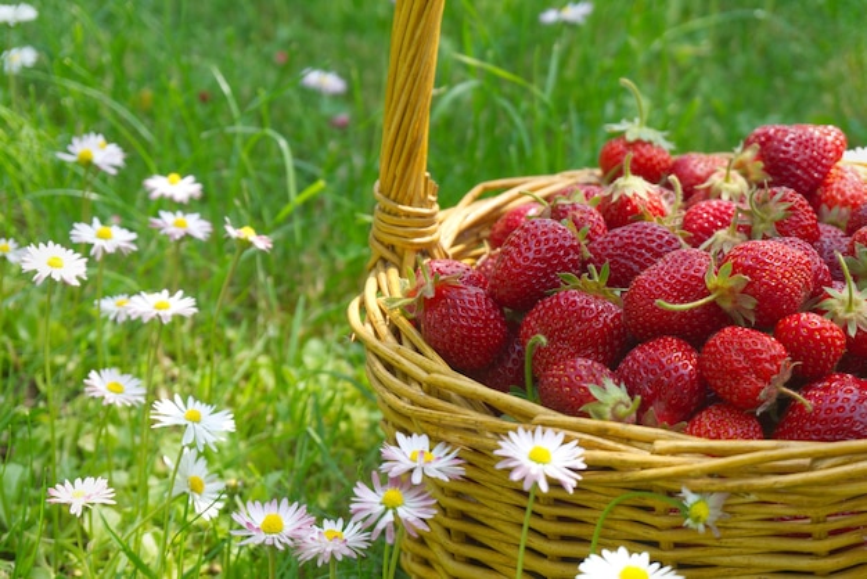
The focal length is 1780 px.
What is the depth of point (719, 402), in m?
0.562
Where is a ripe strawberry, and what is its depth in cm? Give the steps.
Position in the image: (673, 290)
Edges: (625, 323), (712, 270)
Apparent size = sqrt((712 - 625)^2 + (323 - 270)^2) = 102 px
Real size ≈ 3.3 cm
Depth = focal length * real size / apparent size = 1780 * 3.3 / 102 = 57.6 cm
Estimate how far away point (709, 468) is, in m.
0.499
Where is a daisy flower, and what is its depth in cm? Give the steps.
Position in the image: (540, 457)
Edges: (497, 448), (586, 467)
Apparent size = sqrt((586 - 497)^2 + (467 - 448)^2) = 91 px
Real size ≈ 2.5 cm
Depth = focal length * real size / apparent size = 1780 * 2.5 / 91 = 48.9 cm
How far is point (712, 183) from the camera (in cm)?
65.9
